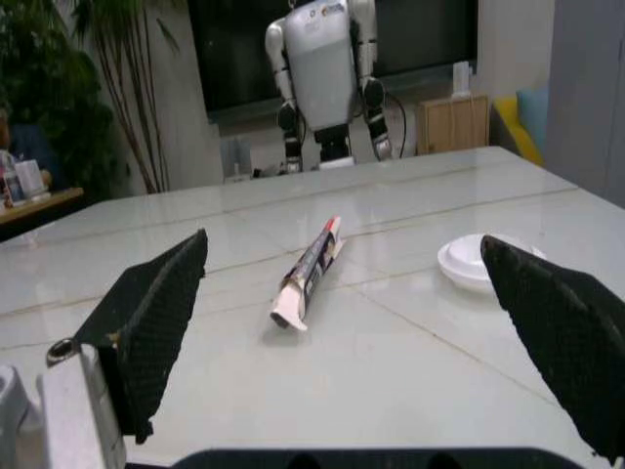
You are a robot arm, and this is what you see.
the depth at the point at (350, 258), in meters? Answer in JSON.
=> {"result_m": 0.417}
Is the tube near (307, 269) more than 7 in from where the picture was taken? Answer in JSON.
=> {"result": true}
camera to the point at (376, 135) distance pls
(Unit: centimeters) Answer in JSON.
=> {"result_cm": 103.2}
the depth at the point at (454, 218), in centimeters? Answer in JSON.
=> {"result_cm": 46.9}
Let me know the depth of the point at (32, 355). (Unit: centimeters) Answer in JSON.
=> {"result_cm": 34.6}
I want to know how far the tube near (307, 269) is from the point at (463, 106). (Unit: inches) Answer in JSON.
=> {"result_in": 78.3}
